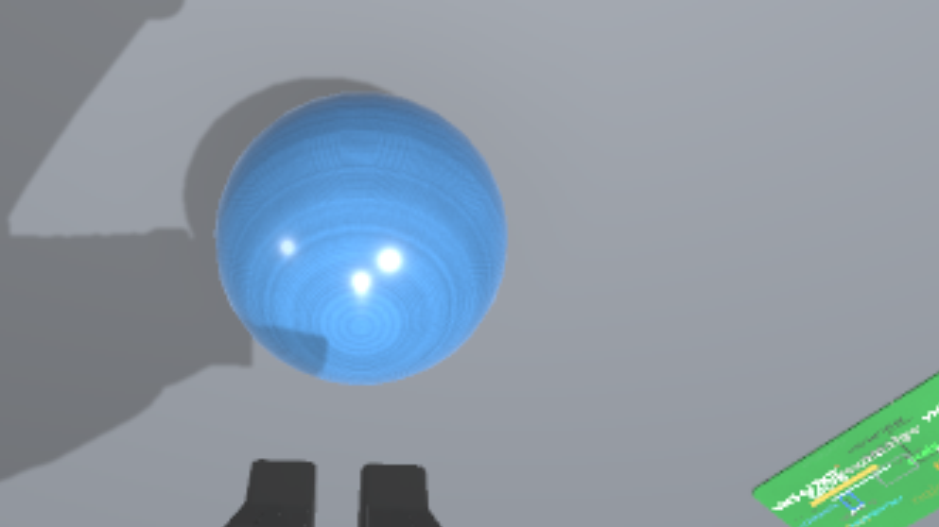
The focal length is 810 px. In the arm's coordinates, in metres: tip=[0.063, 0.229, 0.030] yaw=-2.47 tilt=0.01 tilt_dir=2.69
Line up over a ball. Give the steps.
Ball: pixel (361, 239)
Going straight down, the gripper lands at: (344, 328)
Gap right in the picture: about 0.002 m
Gap up in the picture: about 0.017 m
Picture right, in the arm's axes = (cos(yaw), sin(yaw)) = (cos(-2.47), sin(-2.47)) = (-0.783, -0.622)
Picture up, in the arm's axes = (-sin(yaw), cos(yaw)) = (0.622, -0.783)
Move = gap right * picture right + gap up * picture up = 0.002 * (-0.783, -0.622) + 0.017 * (0.622, -0.783) = (0.009, -0.015) m
Target = tip + move = (0.063, 0.229) + (0.009, -0.015) = (0.072, 0.214) m
Length of the move = sqrt(0.009^2 + (-0.015)^2) = 0.017 m
Already lined up (within 0.02 m)? 0.017 < 0.02, so yes
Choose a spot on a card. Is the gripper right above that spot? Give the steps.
Card: pixel (914, 454)
Going straight down, the gripper lands at: (344, 328)
Gap right in the picture: about 0.185 m
Gap up in the picture: about -0.092 m
Picture right, in the arm's axes = (cos(yaw), sin(yaw)) = (cos(-2.47), sin(-2.47)) = (-0.783, -0.622)
Picture up, in the arm's axes = (-sin(yaw), cos(yaw)) = (0.622, -0.783)
Move = gap right * picture right + gap up * picture up = 0.185 * (-0.783, -0.622) + (-0.092) * (0.622, -0.783) = (-0.202, -0.043) m
Target = tip + move = (0.063, 0.229) + (-0.202, -0.043) = (-0.139, 0.186) m
Length of the move = sqrt((-0.202)^2 + (-0.043)^2) = 0.207 m
Lined up (within 0.02 m)? 0.207 >= 0.02, so no
